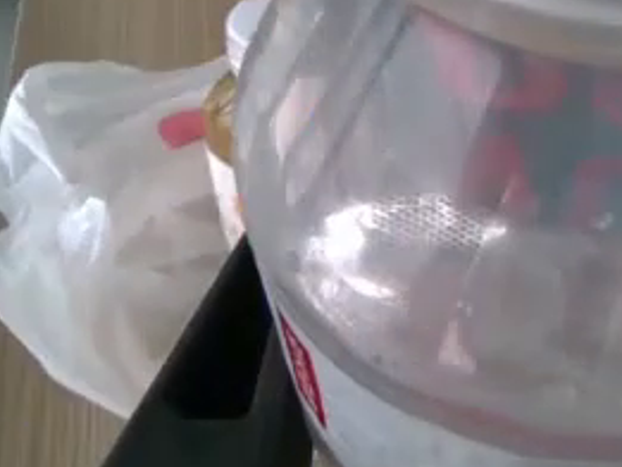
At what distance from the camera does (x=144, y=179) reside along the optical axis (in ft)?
1.212

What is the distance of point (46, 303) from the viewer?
346 mm

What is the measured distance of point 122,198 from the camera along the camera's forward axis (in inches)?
14.10

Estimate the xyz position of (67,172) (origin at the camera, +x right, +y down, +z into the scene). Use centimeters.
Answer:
(-9.7, -2.5, 34.0)

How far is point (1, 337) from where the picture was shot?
1.410ft

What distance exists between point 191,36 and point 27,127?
26.2 centimetres

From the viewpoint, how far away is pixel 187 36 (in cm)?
58.4

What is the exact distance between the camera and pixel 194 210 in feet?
1.273

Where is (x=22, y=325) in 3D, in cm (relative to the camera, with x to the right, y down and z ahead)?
(-11.7, 3.8, 34.6)

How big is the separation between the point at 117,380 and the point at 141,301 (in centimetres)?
4.5

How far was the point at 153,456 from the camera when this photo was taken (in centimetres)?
8.0

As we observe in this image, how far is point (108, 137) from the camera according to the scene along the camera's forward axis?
1.189 feet

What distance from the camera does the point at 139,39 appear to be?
0.583m

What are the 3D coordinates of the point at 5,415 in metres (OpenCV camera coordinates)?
(-0.143, 0.087, 0.402)
